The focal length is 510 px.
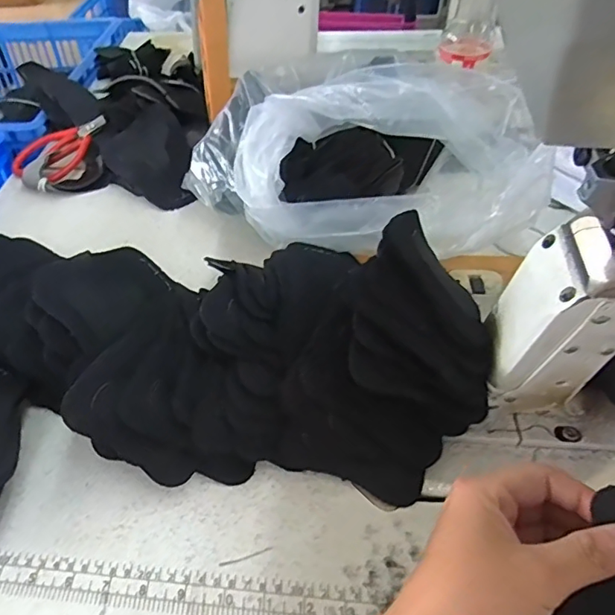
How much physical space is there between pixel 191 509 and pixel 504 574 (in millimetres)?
215

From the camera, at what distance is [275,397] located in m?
0.359

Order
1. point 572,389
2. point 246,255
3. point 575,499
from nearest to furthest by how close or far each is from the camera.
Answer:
point 575,499
point 572,389
point 246,255

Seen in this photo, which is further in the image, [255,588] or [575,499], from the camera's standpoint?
[255,588]

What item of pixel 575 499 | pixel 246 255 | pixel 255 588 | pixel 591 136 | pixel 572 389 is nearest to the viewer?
pixel 591 136

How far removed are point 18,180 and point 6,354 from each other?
1.179 ft

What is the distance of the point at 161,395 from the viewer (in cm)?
34.3

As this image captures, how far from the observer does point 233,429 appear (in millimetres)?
350

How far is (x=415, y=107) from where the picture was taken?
0.500m

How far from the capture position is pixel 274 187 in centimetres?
45.9

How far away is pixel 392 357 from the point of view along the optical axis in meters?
0.356

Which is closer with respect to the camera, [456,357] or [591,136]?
[591,136]

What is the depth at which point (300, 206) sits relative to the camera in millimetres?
471

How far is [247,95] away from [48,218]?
0.270 meters

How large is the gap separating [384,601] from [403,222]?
0.251 metres

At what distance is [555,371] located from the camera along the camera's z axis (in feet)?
1.164

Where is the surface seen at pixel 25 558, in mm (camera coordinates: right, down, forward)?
(-196, 174, 332)

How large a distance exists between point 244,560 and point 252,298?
184mm

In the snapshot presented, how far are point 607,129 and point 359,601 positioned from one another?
0.296 meters

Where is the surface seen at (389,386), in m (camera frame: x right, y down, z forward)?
(0.054, 0.054, 0.358)

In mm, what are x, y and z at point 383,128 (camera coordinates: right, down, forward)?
(70, -171, 493)

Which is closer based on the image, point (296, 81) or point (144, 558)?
point (144, 558)

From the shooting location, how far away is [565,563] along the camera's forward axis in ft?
0.788
